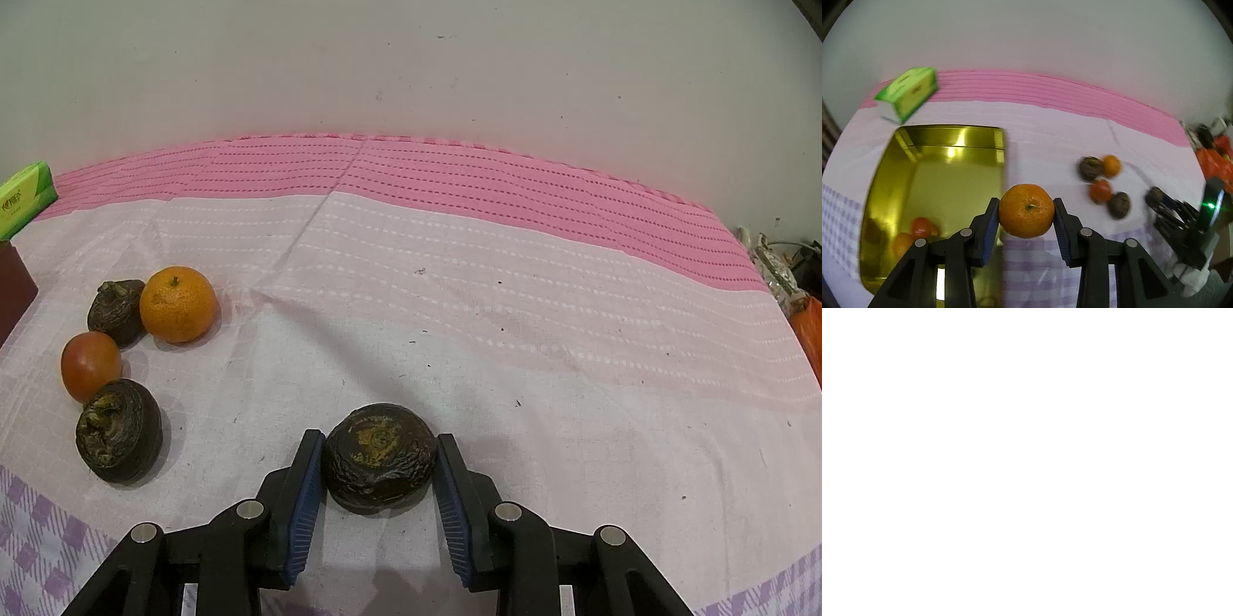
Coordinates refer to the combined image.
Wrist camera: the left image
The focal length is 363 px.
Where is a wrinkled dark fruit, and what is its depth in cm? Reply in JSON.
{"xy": [380, 456], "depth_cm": 10.2}
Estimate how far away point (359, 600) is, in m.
0.092
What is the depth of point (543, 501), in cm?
11.3
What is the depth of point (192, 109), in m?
0.317
